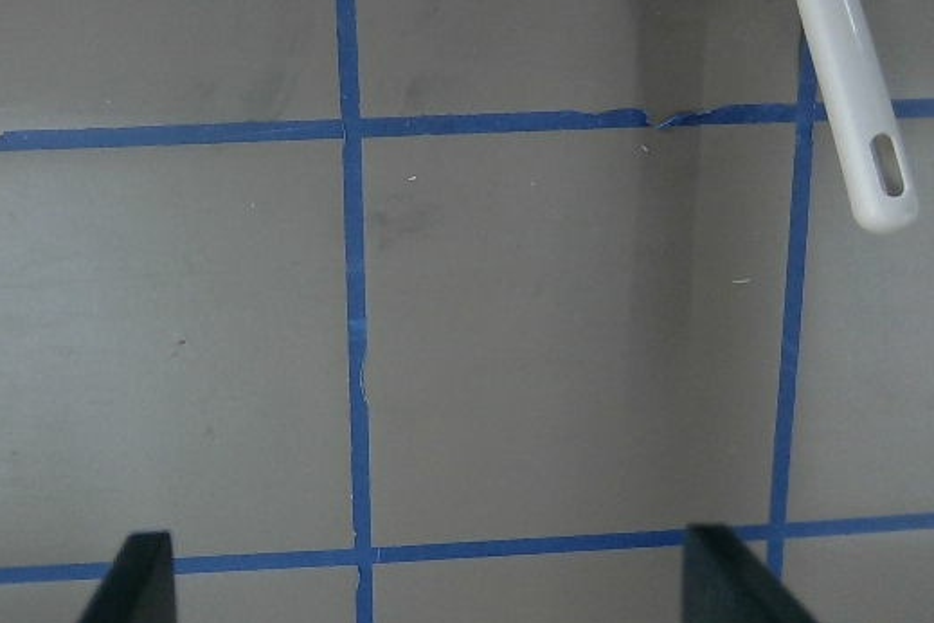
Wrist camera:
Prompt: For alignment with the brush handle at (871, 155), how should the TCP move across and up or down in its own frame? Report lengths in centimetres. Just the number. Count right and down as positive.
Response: 21, -8

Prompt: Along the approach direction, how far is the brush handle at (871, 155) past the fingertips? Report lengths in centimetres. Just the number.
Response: 20

